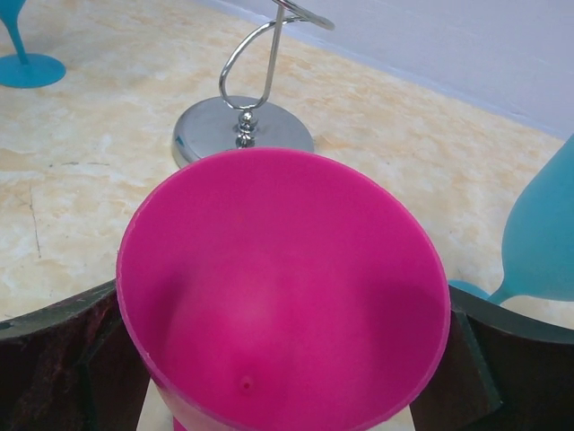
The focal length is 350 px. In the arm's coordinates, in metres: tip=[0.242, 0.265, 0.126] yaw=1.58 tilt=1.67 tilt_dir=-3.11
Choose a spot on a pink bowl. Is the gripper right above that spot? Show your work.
Pink bowl: at (287, 287)
Going straight down, the gripper lands at: (278, 266)
Gap right in the picture ~ 0.003 m
Gap up in the picture ~ -0.012 m
Picture right, in the arm's axes = (cos(yaw), sin(yaw)) = (cos(1.58), sin(1.58)) = (-0.009, 1.000)
Picture up, in the arm's axes = (-sin(yaw), cos(yaw)) = (-1.000, -0.009)
Move = gap right * picture right + gap up * picture up = 0.003 * (-0.009, 1.000) + (-0.012) * (-1.000, -0.009) = (0.012, 0.003) m
Goal = tip + move = (0.242, 0.265) + (0.012, 0.003) = (0.254, 0.268) m
Distance to move = sqrt(0.012**2 + 0.003**2) = 0.012 m
Lined up (within 0.02 m)? 0.012 < 0.02, so yes
